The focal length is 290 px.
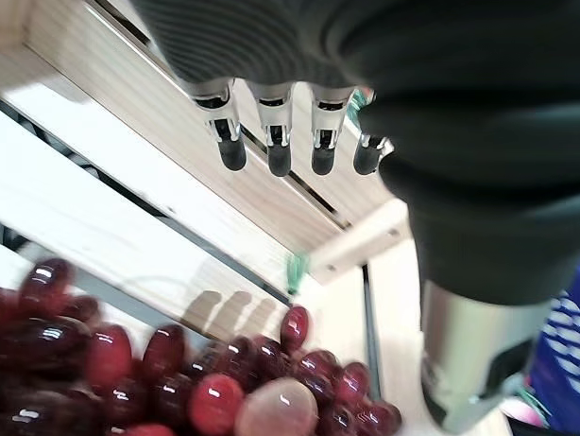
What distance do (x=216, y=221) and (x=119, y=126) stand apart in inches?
4.32

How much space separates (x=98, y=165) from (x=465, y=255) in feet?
0.797

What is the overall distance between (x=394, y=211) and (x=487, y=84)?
0.242m

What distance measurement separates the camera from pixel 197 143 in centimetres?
27.4

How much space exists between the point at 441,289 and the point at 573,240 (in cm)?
2.4

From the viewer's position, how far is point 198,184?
272 millimetres

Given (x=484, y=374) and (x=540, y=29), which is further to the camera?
(x=484, y=374)

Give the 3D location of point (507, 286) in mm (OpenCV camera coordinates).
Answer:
(41, 13, 54)

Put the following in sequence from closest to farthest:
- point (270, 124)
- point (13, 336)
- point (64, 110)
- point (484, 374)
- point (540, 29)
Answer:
point (540, 29) → point (484, 374) → point (13, 336) → point (270, 124) → point (64, 110)

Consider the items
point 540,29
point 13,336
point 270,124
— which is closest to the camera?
point 540,29

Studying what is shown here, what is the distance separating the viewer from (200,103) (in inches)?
4.86

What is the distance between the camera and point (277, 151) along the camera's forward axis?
18.3 cm

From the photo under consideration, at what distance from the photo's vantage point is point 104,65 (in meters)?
0.248

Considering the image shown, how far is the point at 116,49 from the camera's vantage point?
24.2 centimetres

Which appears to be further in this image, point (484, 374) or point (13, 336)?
point (13, 336)

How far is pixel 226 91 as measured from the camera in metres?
0.121

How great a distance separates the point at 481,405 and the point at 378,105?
79mm

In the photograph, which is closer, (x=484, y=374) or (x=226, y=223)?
(x=484, y=374)

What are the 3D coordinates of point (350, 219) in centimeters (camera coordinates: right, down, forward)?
(6.2, 0.2, 30.2)

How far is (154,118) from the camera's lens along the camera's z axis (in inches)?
10.45

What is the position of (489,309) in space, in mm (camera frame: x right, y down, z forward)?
(41, 19, 58)

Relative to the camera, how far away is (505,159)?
43 millimetres

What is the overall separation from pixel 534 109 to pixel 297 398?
0.124m
